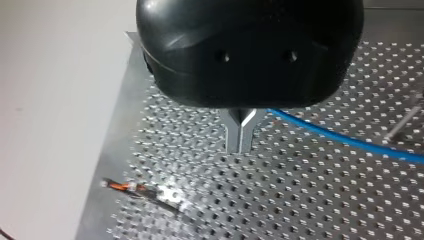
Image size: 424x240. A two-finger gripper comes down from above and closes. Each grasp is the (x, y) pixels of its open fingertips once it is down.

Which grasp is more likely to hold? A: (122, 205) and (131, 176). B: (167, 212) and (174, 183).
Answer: A

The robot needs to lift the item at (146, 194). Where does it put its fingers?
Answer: [[129, 207], [136, 175]]

